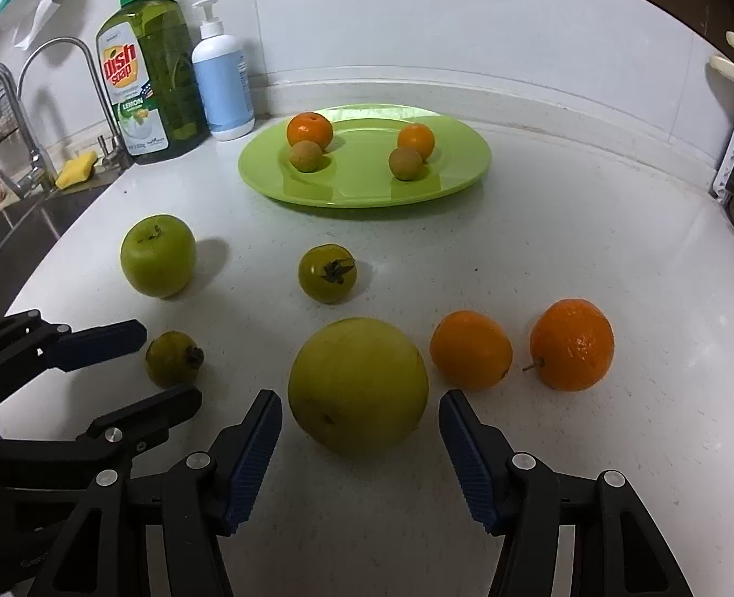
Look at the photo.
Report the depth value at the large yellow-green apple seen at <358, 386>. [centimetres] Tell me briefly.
From the viewpoint of this photo, the large yellow-green apple seen at <358, 386> is 10cm away.
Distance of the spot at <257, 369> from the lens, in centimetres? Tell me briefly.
From the lens, the spot at <257, 369> is about 15cm away.
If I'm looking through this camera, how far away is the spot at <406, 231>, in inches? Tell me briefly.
In camera coordinates, the spot at <406, 231> has a depth of 8in.
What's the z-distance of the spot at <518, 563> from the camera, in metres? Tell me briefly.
The distance between the lens and the spot at <518, 563> is 0.04m.
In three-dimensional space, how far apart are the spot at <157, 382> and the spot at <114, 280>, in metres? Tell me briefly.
The real-world distance between the spot at <157, 382> and the spot at <114, 280> is approximately 0.13m.
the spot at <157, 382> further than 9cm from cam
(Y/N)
Y
